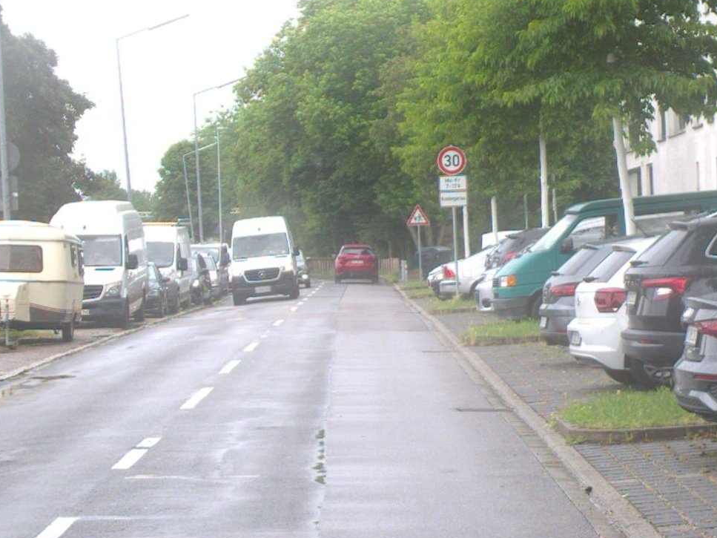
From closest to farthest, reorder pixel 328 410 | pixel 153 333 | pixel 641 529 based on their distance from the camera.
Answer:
pixel 641 529 < pixel 328 410 < pixel 153 333

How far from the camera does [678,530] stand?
1390 cm

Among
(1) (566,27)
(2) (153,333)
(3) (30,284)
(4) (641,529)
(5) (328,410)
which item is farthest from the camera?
(2) (153,333)

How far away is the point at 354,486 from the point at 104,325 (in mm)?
37891

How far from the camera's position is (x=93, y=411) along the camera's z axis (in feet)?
87.3

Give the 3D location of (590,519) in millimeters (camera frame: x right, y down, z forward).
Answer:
(1358, 1457, 14863)

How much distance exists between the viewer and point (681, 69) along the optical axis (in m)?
36.8

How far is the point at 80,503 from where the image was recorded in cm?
1615

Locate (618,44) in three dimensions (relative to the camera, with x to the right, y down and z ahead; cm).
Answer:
(353, -303, 3452)

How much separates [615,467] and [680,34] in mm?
18679

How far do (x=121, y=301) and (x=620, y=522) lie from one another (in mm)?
40753

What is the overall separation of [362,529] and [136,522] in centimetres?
134

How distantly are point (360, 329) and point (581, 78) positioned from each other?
1669cm

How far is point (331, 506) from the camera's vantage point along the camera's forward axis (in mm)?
15496

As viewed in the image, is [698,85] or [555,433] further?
[698,85]

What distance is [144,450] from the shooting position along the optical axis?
20273 mm

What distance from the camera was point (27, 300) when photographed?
44309mm

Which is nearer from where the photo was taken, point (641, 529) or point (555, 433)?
point (641, 529)

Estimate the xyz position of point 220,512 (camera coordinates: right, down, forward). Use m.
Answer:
(-0.82, 1.44, 15.14)

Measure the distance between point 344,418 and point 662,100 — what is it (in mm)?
12926

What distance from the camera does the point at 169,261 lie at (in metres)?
61.5

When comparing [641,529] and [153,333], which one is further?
[153,333]

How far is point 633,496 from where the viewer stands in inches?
630
